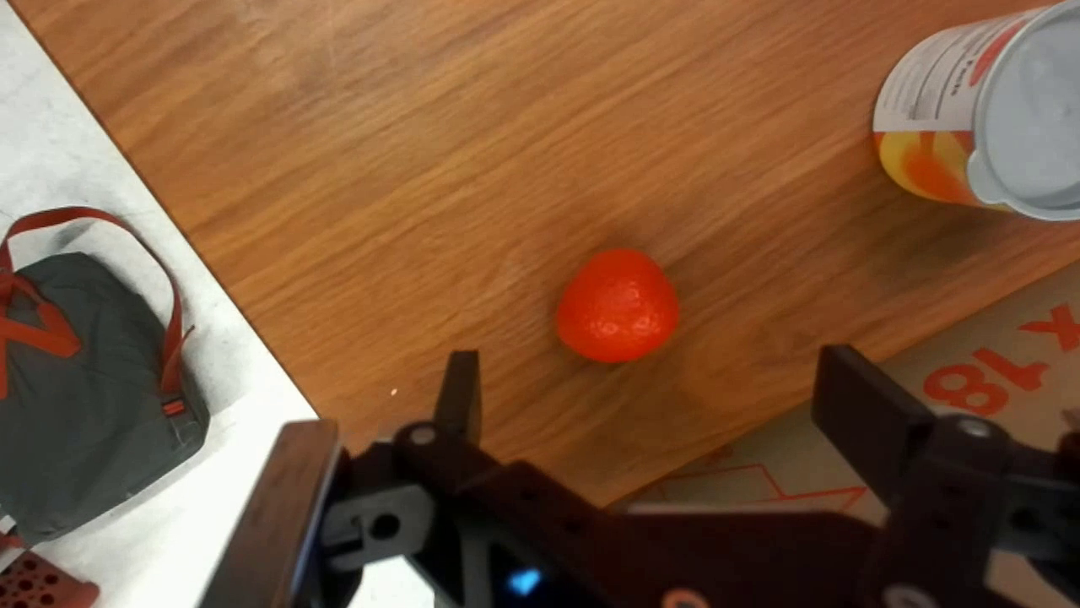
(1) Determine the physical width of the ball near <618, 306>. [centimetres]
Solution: About 4.2 centimetres.
